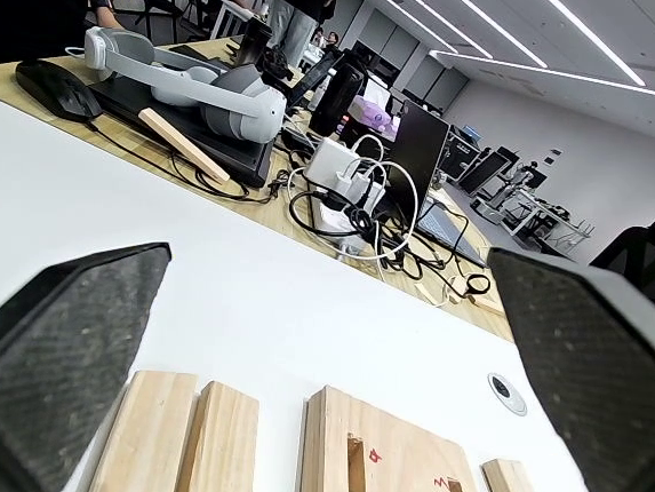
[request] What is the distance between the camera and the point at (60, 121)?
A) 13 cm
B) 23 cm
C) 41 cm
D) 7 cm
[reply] C
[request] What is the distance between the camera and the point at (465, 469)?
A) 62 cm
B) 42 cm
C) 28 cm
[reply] C
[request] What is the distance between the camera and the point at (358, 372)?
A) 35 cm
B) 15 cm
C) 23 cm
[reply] A
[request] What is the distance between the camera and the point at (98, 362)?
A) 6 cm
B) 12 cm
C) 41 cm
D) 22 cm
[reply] A
